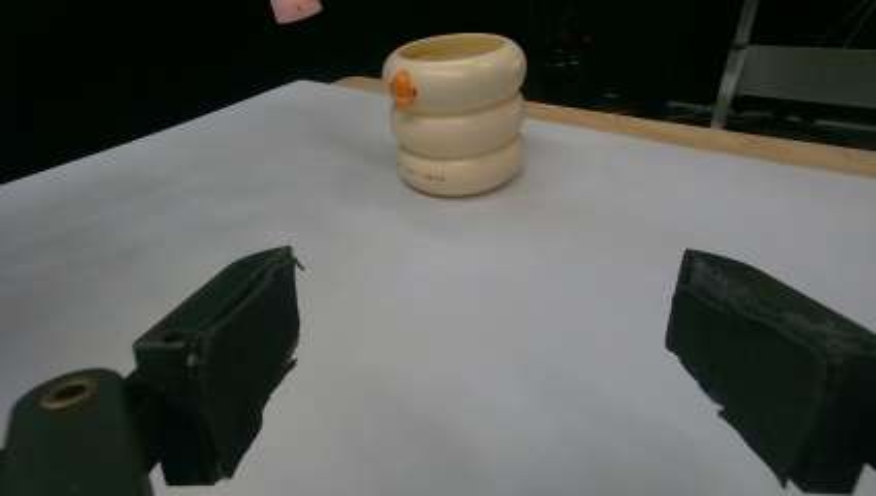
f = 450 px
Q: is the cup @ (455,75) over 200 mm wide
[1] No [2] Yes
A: 1
